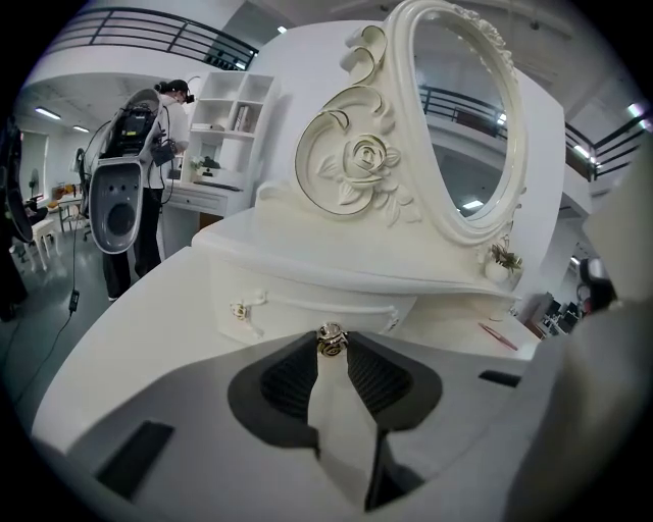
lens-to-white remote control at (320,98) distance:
Not in the image.
